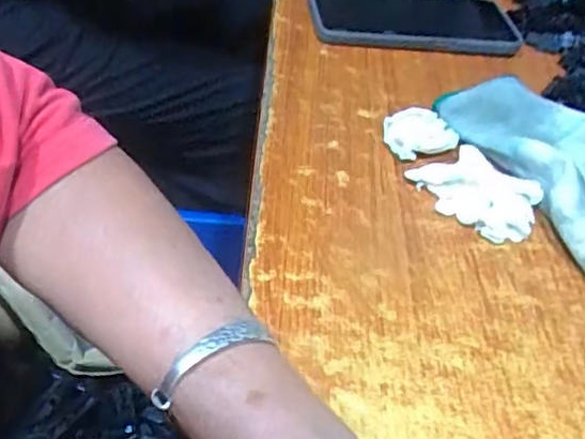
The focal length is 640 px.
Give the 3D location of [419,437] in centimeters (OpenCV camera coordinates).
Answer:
(5.5, 9.7, 29.7)

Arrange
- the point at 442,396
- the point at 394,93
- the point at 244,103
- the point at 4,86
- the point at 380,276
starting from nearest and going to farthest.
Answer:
1. the point at 4,86
2. the point at 442,396
3. the point at 380,276
4. the point at 394,93
5. the point at 244,103

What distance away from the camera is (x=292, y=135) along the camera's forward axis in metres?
0.427

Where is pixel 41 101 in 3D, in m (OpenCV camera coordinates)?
(-0.117, -0.055, 0.283)

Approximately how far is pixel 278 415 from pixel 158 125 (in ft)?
1.641

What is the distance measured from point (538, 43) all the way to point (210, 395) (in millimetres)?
478

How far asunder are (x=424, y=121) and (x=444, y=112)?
2.8cm

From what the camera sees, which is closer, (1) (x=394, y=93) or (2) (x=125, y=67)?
(1) (x=394, y=93)

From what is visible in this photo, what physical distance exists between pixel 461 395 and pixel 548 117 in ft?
0.736

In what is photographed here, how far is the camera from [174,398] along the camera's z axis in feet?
0.747

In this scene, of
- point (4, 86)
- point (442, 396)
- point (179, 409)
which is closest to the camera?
point (179, 409)

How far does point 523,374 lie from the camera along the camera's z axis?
335 millimetres

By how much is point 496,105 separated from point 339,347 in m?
0.227

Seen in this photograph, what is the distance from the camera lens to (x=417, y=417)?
0.303 meters

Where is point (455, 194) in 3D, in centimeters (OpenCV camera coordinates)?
(9.7, -1.5, 41.3)

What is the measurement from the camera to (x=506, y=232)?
1.314 ft

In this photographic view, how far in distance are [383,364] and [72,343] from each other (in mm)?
525

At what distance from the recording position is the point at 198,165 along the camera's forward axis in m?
0.721

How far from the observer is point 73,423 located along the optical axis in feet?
2.386

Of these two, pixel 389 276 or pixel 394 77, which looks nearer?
pixel 389 276

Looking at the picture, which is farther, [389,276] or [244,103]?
[244,103]

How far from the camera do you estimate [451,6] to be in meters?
0.590

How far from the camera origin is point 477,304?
14.17 inches
